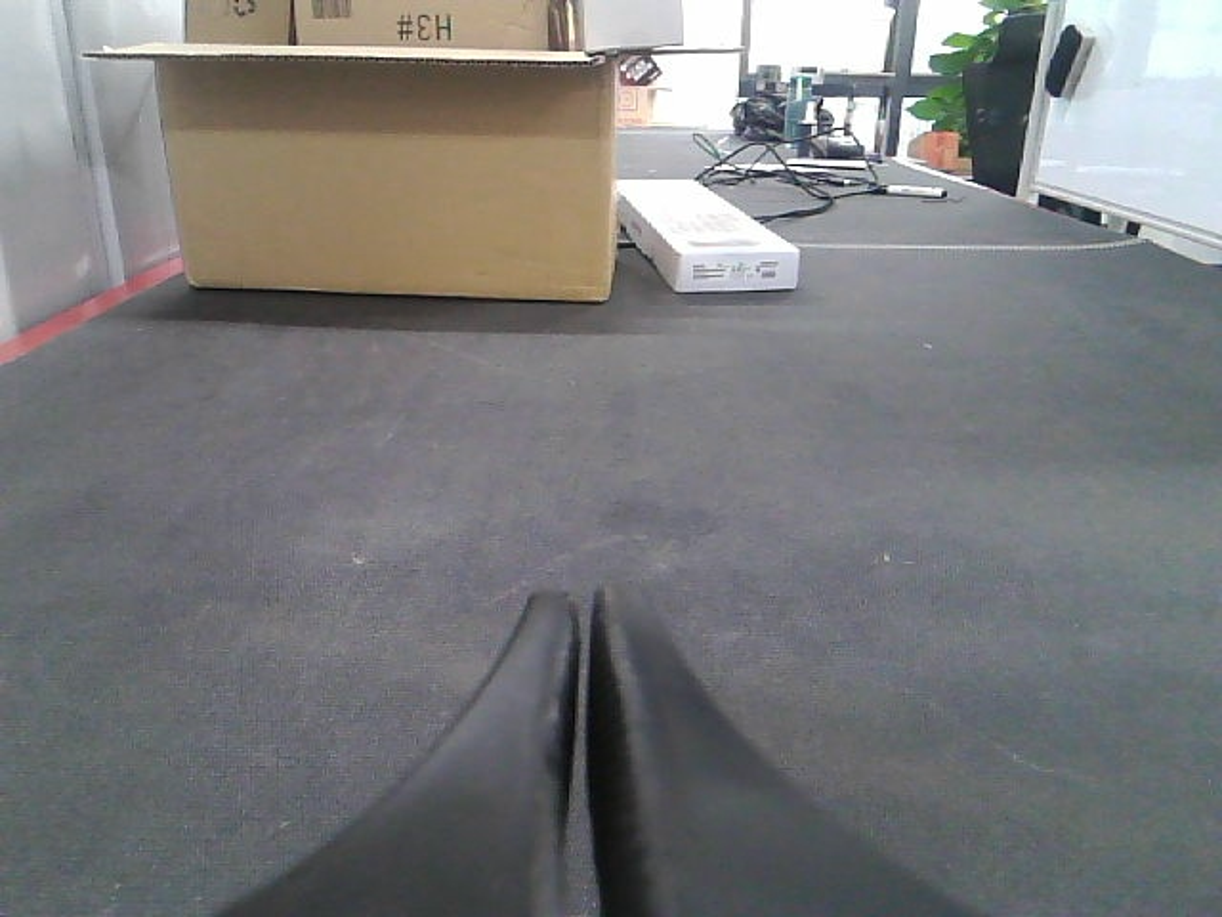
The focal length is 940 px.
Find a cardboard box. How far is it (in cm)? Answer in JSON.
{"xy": [350, 170], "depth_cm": 96.0}
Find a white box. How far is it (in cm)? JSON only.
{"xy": [701, 243], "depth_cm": 108.4}
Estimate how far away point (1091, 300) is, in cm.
103.2
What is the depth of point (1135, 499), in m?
0.575
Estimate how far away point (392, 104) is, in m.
0.929
